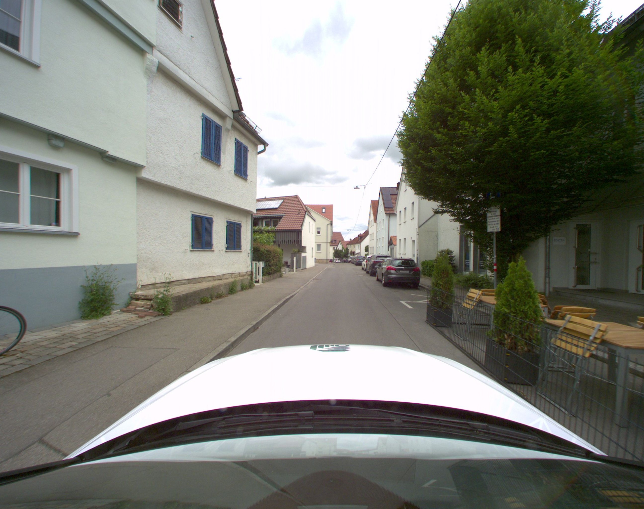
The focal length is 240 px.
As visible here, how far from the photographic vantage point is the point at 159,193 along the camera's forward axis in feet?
20.7

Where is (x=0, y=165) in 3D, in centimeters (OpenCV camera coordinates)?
(-543, -143, 401)

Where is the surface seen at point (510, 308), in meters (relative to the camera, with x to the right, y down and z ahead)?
(2.25, 0.66, 2.95)

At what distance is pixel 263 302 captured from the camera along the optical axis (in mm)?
7114

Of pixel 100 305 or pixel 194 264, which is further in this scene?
pixel 194 264

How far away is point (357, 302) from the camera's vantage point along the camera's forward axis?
772cm

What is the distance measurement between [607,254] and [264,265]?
13.3 meters

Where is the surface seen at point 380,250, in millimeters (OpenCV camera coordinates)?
(8815, -392, 39094)

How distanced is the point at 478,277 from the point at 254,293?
361 inches

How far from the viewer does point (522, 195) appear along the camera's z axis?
20.8 feet

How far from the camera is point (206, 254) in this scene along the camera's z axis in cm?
791

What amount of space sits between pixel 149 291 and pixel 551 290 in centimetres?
1180

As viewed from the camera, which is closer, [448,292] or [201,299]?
[448,292]

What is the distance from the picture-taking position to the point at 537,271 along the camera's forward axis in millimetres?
7998

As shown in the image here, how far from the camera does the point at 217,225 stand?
8397 mm

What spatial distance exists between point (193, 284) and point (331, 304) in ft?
13.8

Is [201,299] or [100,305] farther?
[201,299]

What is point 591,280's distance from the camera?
7.89 m

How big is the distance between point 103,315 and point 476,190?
9627 millimetres

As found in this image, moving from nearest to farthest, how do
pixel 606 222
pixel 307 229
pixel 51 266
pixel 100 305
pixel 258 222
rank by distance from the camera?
pixel 51 266, pixel 100 305, pixel 606 222, pixel 307 229, pixel 258 222

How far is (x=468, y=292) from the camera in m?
4.63

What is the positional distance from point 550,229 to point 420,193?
4120 mm

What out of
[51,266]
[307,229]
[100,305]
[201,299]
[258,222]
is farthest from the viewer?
[258,222]
